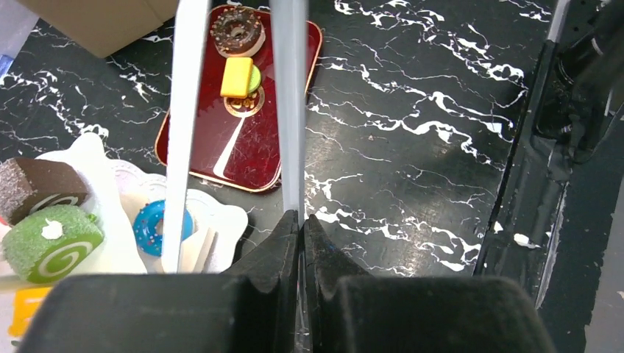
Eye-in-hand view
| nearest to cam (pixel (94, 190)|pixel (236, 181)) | pixel (94, 190) |
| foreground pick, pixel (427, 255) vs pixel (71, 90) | pixel (427, 255) |
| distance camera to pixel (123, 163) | 16 inches |
